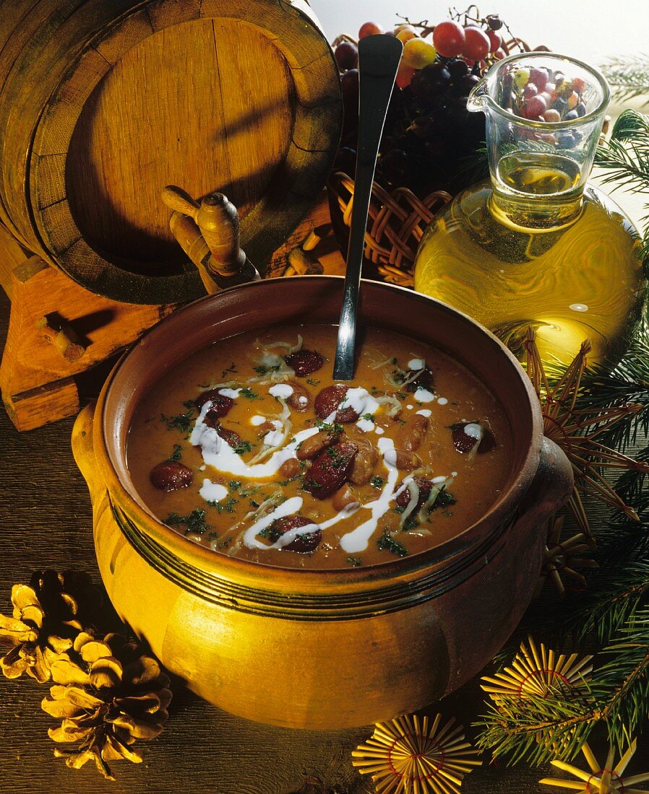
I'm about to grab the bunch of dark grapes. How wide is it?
4.8 inches
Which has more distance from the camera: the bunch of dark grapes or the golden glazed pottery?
the bunch of dark grapes
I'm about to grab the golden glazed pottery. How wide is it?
8.8 inches
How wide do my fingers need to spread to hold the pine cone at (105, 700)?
2.4 inches
